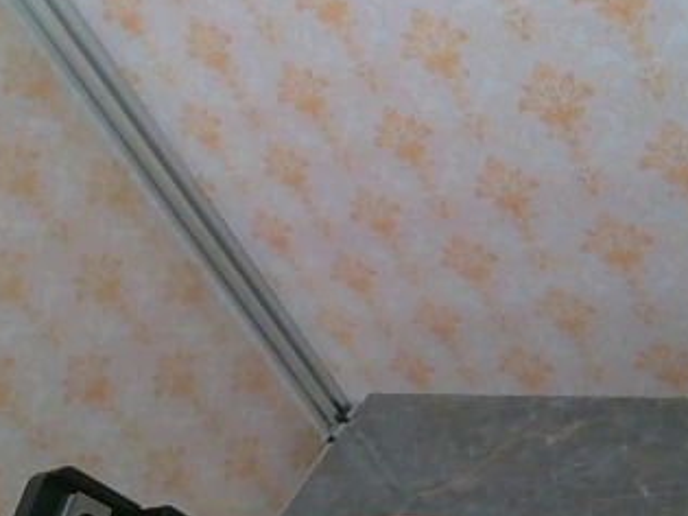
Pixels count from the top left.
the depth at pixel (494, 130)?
635 millimeters
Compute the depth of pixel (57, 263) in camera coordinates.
807 millimeters
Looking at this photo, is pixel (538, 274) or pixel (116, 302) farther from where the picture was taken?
pixel (116, 302)
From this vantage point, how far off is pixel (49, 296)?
797 millimeters
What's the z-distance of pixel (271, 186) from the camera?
826 millimeters
